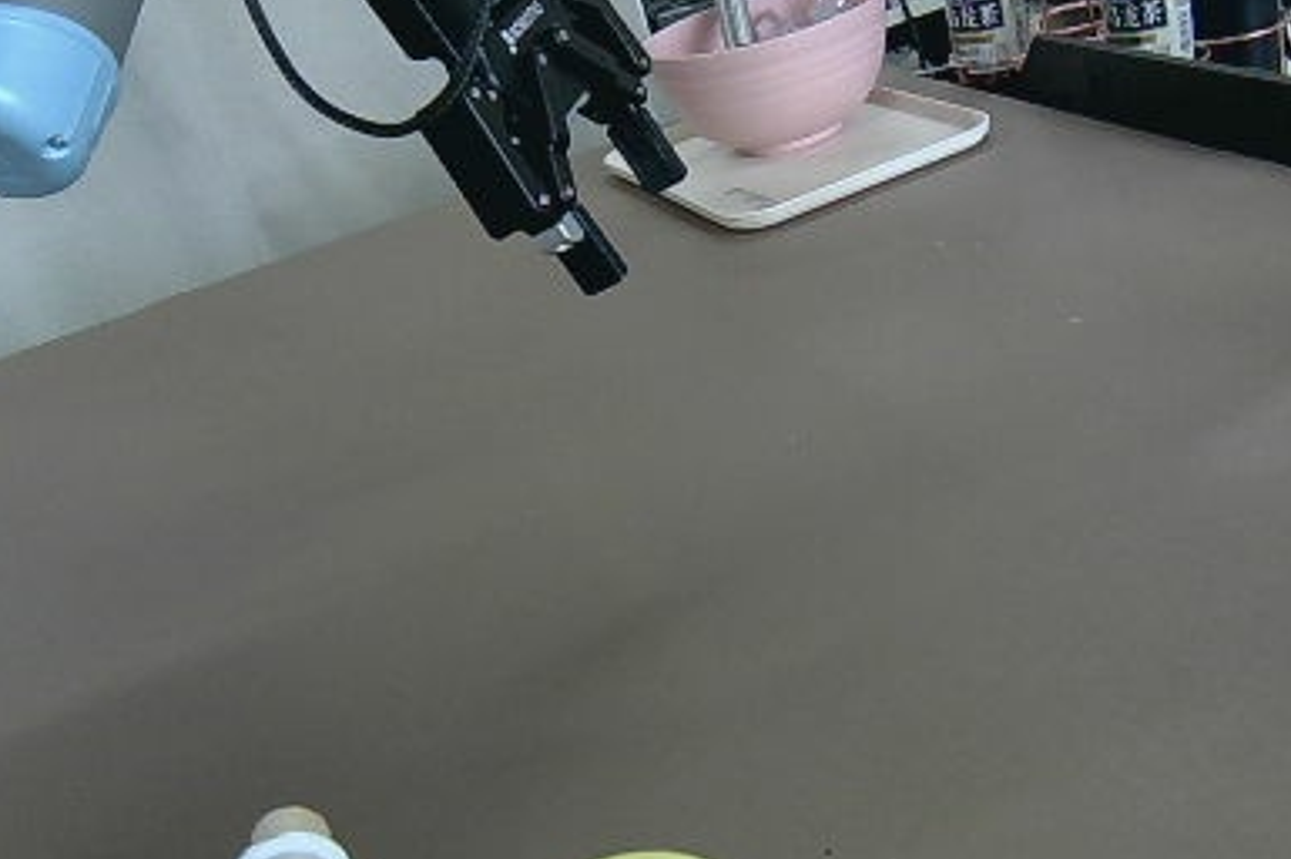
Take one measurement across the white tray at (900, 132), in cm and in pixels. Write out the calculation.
Real size ≈ 24.7 cm
Edges: (669, 197), (987, 115)
Size in the image = √((987 - 669)² + (197 - 115)²) = 328 px
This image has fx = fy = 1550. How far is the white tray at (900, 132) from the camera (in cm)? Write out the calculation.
Depth = focal length · real size / size in the image = 1550 · 24.7 / 328 = 116.7 cm
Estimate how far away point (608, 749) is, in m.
0.579
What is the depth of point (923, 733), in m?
0.539
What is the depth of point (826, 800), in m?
0.522
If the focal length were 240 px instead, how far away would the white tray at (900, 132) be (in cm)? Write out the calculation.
Depth = focal length · real size / size in the image = 240 · 24.7 / 328 = 18.1 cm
